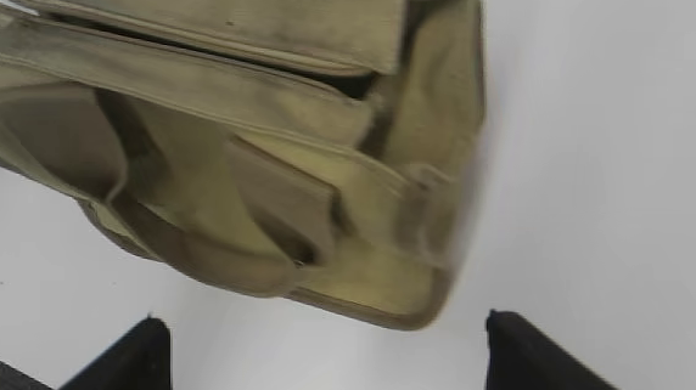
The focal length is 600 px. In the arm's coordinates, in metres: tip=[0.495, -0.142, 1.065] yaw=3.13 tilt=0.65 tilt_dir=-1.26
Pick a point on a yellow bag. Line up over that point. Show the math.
Yellow bag: pixel (248, 152)
Going straight down, the gripper lands at: (420, 354)
Error right in the image ≈ -0.060 m
Error up in the image ≈ 0.087 m
Image right, in the arm's axes = (cos(yaw), sin(yaw)) = (cos(3.13), sin(3.13)) = (-1.000, 0.012)
Image up, in the arm's axes = (-sin(yaw), cos(yaw)) = (-0.012, -1.000)
Move = error right × image right + error up × image up = -0.060 × (-1.000, 0.012) + 0.087 × (-0.012, -1.000) = (0.059, -0.088) m
Target = tip + move = (0.495, -0.142) + (0.059, -0.088) = (0.554, -0.230) m
Length of the move = √(0.059² + (-0.088)²) = 0.106 m
Already lined up (within 0.02 m)? 0.106 ≥ 0.02, so no
